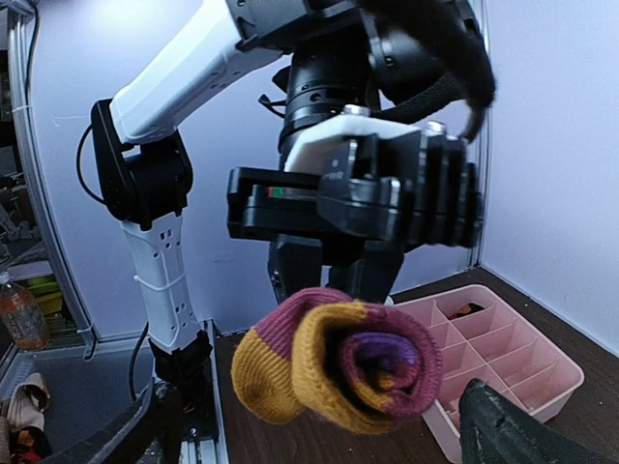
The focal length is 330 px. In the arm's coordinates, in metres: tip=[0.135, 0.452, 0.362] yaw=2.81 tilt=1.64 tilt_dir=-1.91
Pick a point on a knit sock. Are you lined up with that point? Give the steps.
Knit sock: pixel (263, 357)
Spot straight below the gripper: (319, 405)
Offset right in the picture ~ -0.021 m
Offset up in the picture ~ 0.024 m
Picture right, in the arm's axes = (cos(yaw), sin(yaw)) = (cos(2.81), sin(2.81)) = (-0.946, 0.326)
Picture up, in the arm's axes = (-sin(yaw), cos(yaw)) = (-0.326, -0.946)
Move = offset right * picture right + offset up * picture up = -0.021 * (-0.946, 0.326) + 0.024 * (-0.326, -0.946) = (0.012, -0.030) m
New position = tip + move = (0.135, 0.452) + (0.012, -0.030) = (0.147, 0.422) m
Length of the move = sqrt(0.012**2 + (-0.030)**2) = 0.032 m
Lined up (within 0.02 m)? 0.032 >= 0.02, so no
